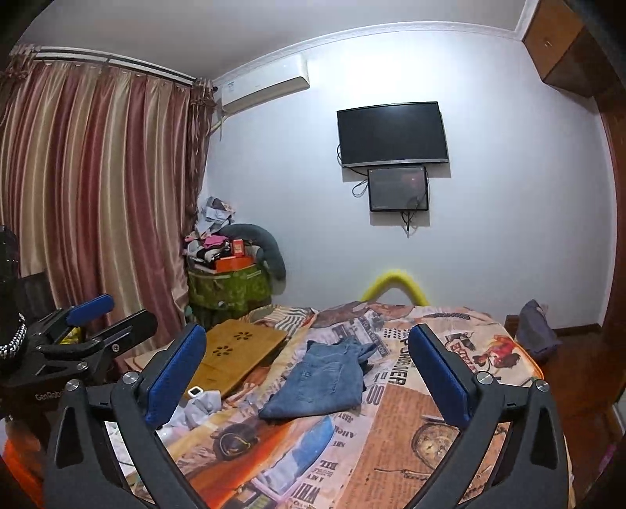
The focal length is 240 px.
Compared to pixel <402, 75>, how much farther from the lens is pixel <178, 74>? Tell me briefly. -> Estimated 0.28 m.
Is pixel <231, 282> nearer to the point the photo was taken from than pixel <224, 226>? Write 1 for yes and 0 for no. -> 1
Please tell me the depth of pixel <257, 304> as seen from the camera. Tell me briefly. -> Maybe 1.87 m.
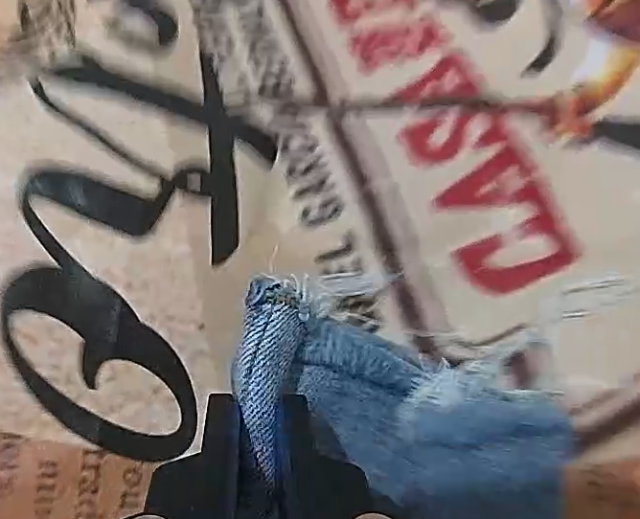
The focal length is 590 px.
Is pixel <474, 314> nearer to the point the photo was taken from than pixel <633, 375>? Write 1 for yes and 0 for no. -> 0
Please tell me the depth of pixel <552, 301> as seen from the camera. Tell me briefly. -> Maybe 0.16 m.
